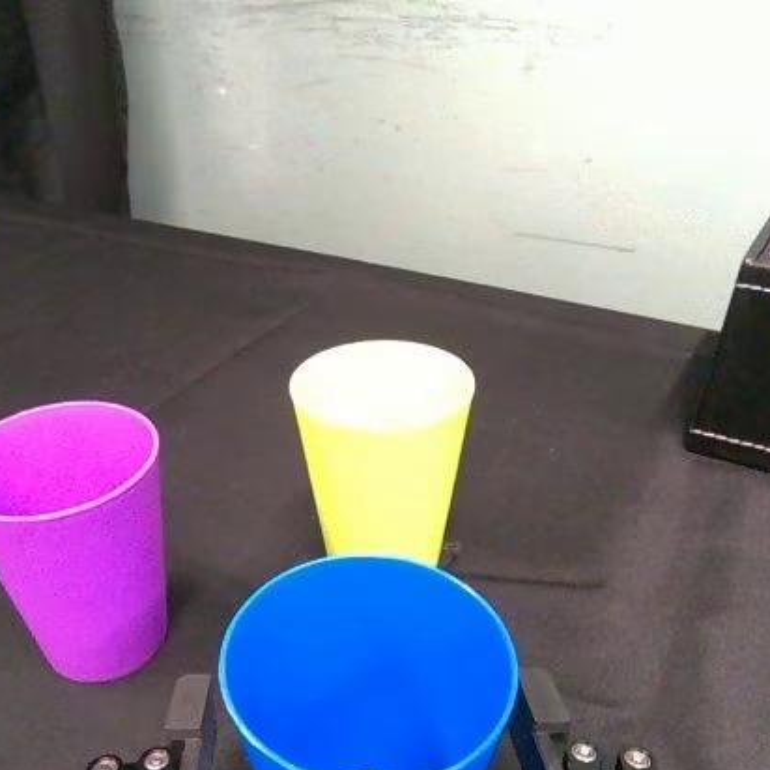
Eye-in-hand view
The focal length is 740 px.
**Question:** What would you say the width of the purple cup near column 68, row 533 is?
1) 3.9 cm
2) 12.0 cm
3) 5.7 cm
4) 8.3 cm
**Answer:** 3) 5.7 cm

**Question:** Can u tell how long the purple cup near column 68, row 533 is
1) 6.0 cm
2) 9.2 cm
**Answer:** 2) 9.2 cm

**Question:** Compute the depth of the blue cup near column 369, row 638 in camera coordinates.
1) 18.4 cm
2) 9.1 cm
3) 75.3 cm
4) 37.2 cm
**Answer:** 1) 18.4 cm

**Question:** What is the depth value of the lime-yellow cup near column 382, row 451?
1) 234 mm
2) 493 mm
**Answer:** 1) 234 mm

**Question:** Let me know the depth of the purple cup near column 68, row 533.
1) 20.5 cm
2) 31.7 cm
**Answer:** 1) 20.5 cm

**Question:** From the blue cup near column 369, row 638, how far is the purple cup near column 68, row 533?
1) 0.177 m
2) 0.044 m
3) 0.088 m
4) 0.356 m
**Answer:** 3) 0.088 m

